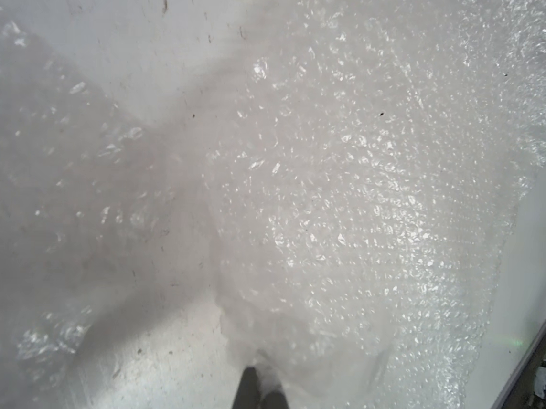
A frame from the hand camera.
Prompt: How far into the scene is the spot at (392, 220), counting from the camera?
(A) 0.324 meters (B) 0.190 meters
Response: B

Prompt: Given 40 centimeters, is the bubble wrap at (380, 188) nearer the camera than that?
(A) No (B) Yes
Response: B

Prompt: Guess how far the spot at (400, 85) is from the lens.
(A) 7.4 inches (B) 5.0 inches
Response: A

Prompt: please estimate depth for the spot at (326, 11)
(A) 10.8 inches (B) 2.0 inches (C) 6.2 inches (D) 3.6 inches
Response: C

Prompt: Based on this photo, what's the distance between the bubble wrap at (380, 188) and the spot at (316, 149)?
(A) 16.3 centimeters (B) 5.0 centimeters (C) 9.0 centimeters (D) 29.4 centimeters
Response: B

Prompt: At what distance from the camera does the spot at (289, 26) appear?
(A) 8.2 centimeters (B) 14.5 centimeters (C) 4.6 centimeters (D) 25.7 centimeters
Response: B

